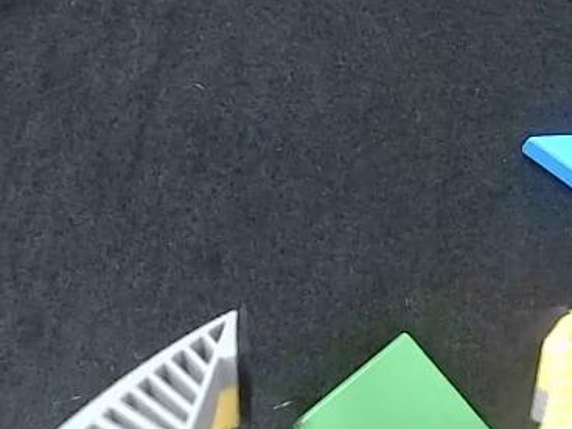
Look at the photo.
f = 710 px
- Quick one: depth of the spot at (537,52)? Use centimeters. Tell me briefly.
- About 20.9 centimetres from the camera.
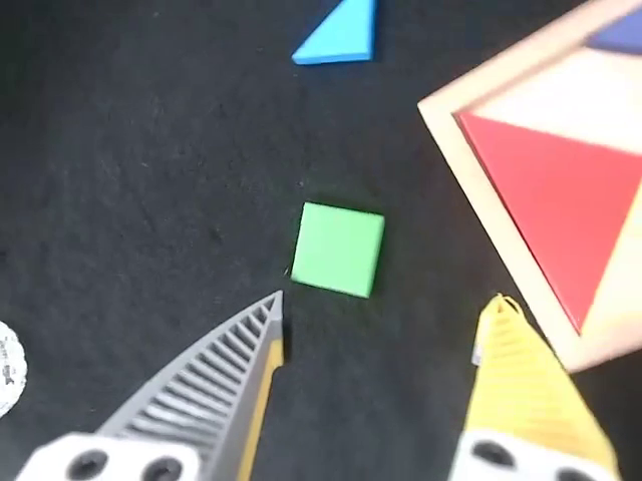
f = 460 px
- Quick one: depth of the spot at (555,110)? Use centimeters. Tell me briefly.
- About 17.4 centimetres from the camera.
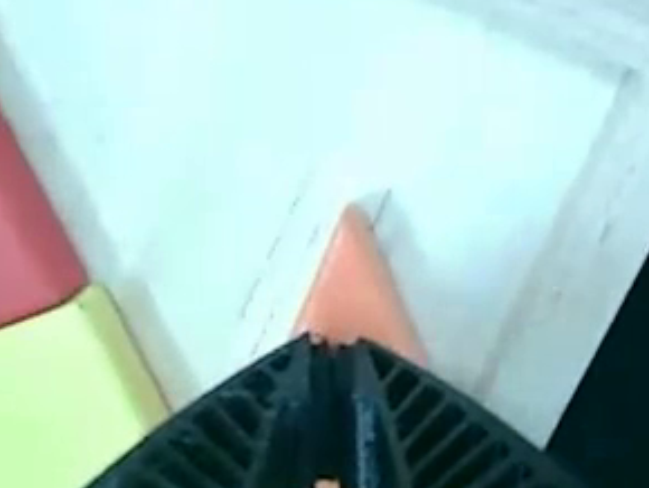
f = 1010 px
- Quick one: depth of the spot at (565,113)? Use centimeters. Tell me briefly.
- About 11.7 centimetres from the camera.
